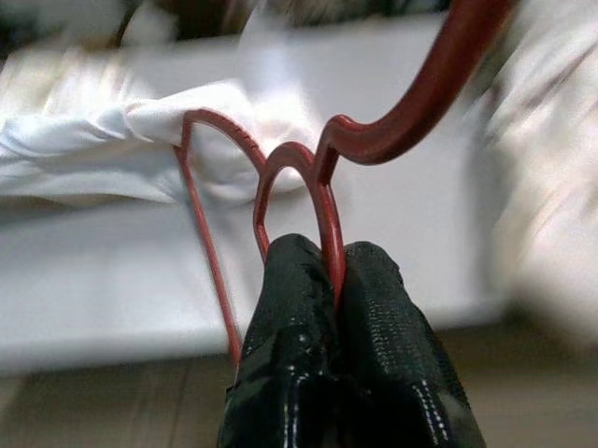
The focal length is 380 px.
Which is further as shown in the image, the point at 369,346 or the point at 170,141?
the point at 170,141

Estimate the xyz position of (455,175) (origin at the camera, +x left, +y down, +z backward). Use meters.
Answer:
(-0.115, -0.035, -0.278)

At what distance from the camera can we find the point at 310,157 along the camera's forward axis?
93 mm

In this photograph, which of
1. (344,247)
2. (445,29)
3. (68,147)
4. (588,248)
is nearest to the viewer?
(445,29)

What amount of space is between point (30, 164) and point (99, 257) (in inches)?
3.21

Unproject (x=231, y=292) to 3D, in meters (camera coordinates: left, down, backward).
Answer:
(0.038, 0.039, -0.207)

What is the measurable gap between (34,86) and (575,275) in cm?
44.5

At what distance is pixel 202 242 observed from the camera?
0.787 ft

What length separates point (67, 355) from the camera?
0.608 ft

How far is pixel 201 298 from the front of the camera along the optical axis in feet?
0.675

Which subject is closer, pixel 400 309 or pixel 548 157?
pixel 400 309

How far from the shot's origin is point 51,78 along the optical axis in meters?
0.368

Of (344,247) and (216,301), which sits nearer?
(344,247)

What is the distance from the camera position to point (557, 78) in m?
0.260

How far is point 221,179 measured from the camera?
260 millimetres

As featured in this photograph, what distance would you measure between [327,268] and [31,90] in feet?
1.314

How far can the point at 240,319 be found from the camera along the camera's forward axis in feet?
0.632

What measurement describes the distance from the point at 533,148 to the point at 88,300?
10.65 inches

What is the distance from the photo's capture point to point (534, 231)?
169 mm

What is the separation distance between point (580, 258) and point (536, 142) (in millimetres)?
90

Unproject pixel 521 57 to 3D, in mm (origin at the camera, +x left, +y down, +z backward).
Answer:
(-174, -129, -291)

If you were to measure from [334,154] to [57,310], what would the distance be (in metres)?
0.202

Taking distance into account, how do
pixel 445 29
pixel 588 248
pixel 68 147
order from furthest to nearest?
pixel 68 147
pixel 588 248
pixel 445 29
